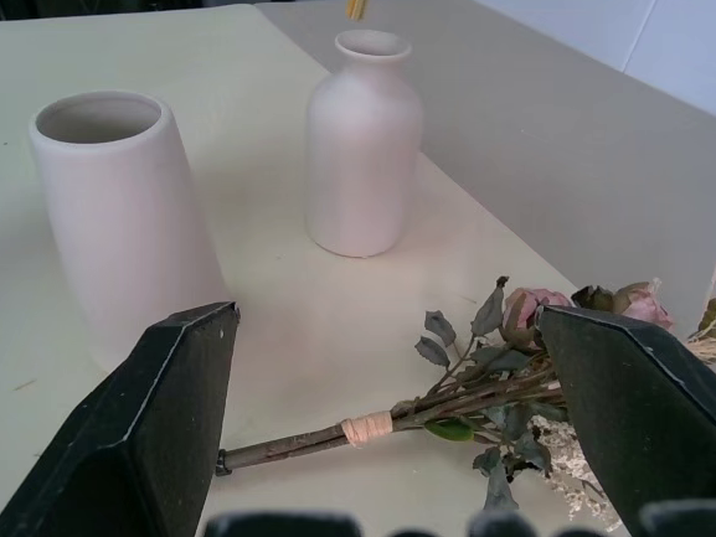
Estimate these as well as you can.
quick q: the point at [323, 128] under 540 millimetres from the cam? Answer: yep
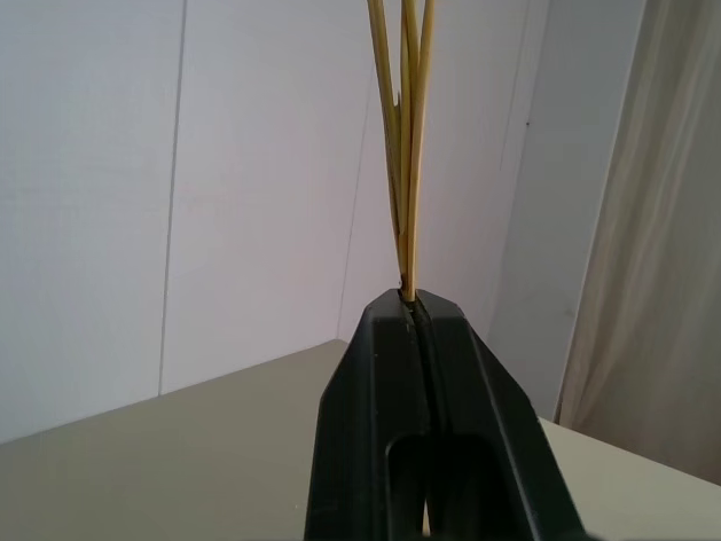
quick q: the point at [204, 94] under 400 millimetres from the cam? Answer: nope
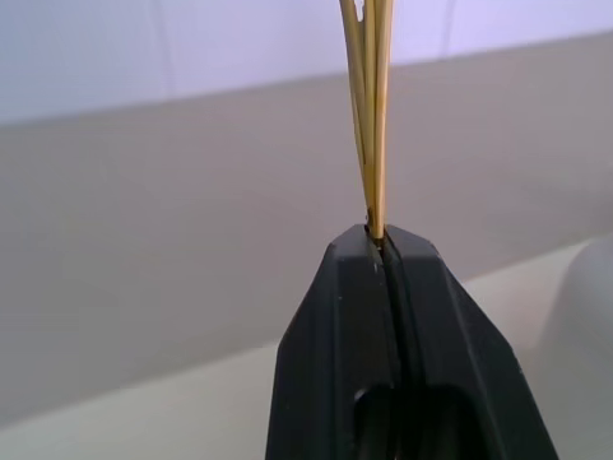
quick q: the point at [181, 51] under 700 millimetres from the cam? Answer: yep
